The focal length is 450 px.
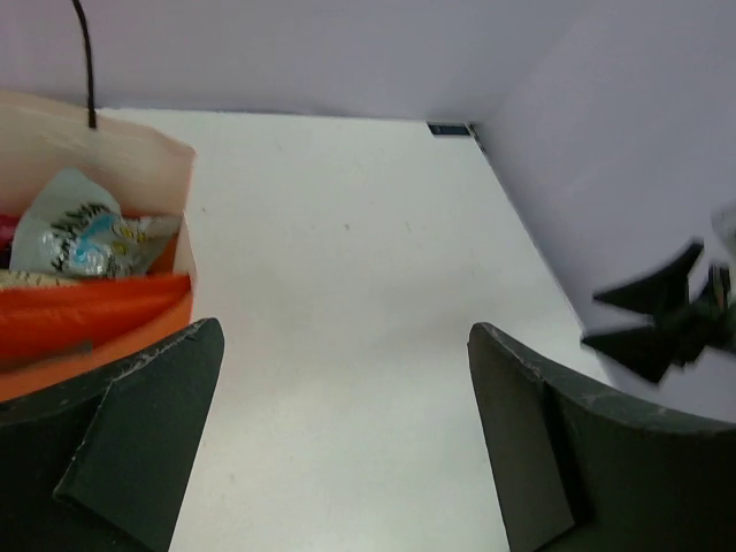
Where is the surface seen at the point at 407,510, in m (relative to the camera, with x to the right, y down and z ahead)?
(0.056, 0.268, 0.524)

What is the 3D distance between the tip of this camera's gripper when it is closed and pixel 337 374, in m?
0.43

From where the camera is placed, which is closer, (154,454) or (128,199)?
(154,454)

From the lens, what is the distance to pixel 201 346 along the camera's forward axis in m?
0.13

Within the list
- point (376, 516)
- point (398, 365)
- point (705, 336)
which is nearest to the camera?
point (705, 336)

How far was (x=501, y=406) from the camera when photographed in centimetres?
11.4

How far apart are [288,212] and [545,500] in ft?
1.95

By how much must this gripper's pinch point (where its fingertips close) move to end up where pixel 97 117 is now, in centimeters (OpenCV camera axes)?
(-16.3, -12.1, 13.8)

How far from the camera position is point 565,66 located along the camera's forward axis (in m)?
0.81

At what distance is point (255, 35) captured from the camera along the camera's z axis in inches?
23.36

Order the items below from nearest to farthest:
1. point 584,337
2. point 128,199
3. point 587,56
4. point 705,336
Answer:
point 128,199 → point 705,336 → point 584,337 → point 587,56

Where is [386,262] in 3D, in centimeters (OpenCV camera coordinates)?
(4.2, -2.7, 68.3)

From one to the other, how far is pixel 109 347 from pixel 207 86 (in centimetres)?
50.9

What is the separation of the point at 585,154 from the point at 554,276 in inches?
8.93

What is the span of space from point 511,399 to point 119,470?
8.6 cm

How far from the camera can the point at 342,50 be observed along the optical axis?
0.67m

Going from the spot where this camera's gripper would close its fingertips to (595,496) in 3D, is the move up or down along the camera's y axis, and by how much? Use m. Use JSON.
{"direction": "down", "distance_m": 0.017}

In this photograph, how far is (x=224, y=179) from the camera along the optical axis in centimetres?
62.6

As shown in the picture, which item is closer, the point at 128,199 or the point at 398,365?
the point at 128,199

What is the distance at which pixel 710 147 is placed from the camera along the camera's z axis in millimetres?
661

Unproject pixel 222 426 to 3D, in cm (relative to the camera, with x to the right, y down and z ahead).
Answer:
(-14.6, 15.6, 48.1)

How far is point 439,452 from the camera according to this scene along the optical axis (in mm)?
576

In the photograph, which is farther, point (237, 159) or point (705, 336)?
point (237, 159)

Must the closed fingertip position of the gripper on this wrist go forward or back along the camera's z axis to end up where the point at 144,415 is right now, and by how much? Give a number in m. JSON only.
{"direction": "back", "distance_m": 0.051}

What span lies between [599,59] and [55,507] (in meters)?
0.93

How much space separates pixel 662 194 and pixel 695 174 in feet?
0.17

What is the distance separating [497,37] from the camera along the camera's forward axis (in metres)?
0.76
